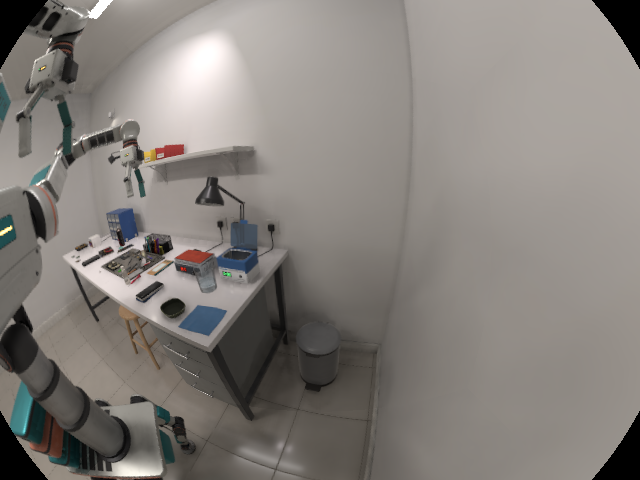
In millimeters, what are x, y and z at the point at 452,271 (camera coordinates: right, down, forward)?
(284, 68, 406)

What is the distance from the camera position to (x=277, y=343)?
1.29 meters

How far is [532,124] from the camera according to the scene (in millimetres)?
140

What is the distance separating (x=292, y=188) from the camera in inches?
43.28

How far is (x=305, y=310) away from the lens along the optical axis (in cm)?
138.0

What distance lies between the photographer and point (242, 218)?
1232mm

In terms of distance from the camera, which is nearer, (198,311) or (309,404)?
(198,311)

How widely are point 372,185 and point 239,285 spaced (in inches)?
30.00

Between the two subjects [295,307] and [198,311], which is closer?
[198,311]

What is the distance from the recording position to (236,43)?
0.83m

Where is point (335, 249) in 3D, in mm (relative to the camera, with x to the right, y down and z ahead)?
(83, 51, 1172)

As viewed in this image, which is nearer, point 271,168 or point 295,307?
point 271,168

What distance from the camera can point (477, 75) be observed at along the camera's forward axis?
237mm

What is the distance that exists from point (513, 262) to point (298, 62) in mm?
1174

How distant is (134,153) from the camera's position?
1.738 feet

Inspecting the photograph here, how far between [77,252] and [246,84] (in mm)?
2010

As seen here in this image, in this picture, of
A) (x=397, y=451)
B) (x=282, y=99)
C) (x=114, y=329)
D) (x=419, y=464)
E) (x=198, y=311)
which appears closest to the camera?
(x=419, y=464)

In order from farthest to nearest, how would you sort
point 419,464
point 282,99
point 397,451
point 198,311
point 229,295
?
point 282,99 → point 229,295 → point 198,311 → point 397,451 → point 419,464

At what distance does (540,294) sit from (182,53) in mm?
1925

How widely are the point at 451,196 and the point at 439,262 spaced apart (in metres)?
0.17

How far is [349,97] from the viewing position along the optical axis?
2.850 ft

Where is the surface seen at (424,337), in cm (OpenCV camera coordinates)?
(28.9, 27.0, 51.6)

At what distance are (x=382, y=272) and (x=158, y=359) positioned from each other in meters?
1.72
